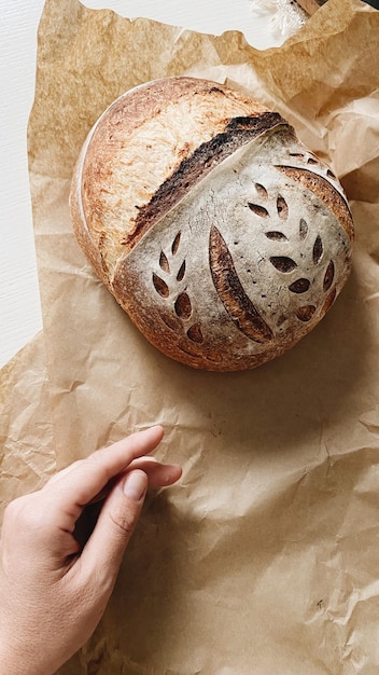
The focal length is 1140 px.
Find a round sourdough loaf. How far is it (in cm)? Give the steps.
Location: (210, 223)
Edge pixels: (113, 102), (300, 338)
Size in the image = √((300 - 113)² + (338 - 102)²) = 301 px
Actual size ≈ 19.5 cm
Distance from the camera = focal length · actual size / size in the image = 1140 · 19.5 / 301 = 73.9 cm
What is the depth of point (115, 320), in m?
0.81
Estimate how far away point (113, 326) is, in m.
0.81
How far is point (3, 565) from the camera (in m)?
0.76
